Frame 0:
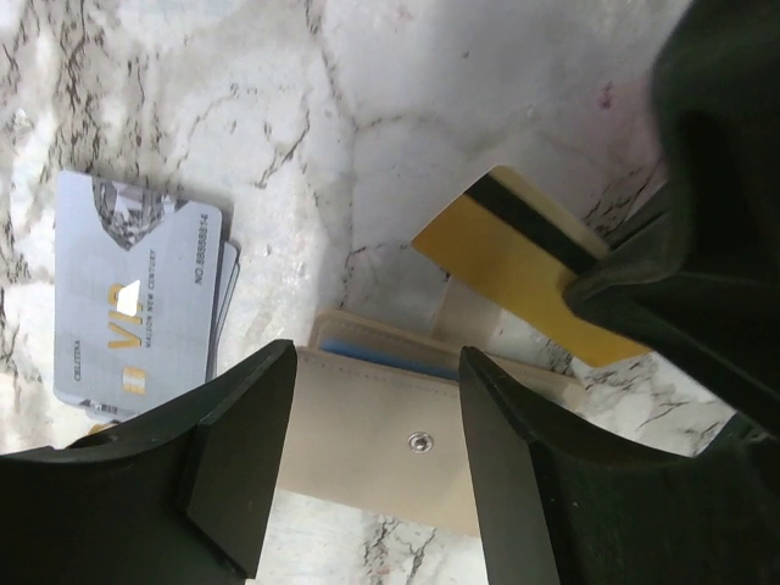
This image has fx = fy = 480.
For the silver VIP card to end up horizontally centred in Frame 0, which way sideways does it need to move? right
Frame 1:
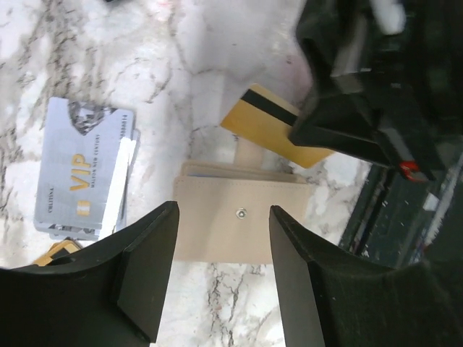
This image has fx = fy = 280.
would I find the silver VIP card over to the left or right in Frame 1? left
